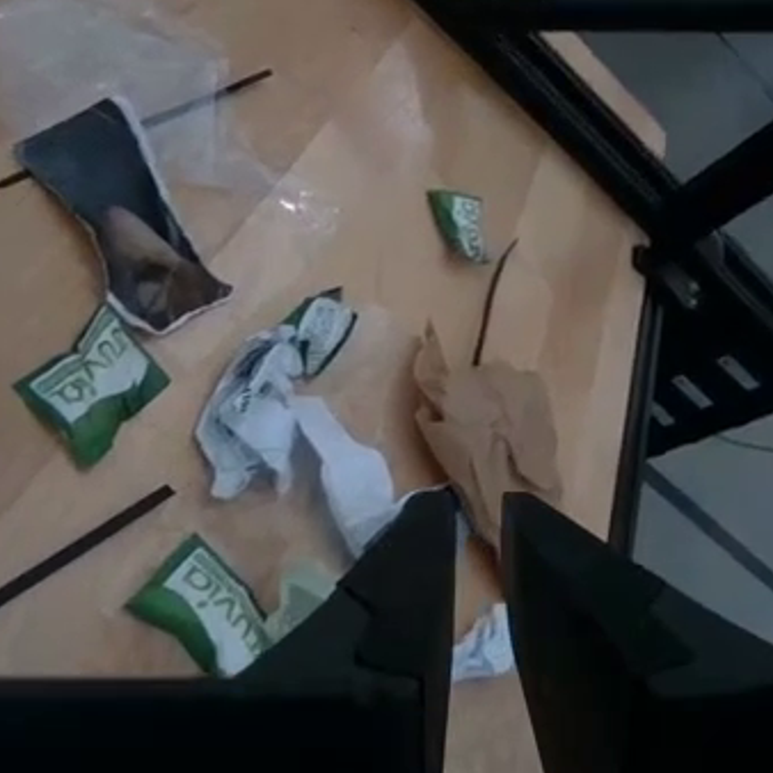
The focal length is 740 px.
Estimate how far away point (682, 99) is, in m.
2.819
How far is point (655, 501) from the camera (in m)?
1.786
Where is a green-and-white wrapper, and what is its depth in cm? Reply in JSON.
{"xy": [193, 600], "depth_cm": 23.9}
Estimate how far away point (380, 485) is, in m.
0.309
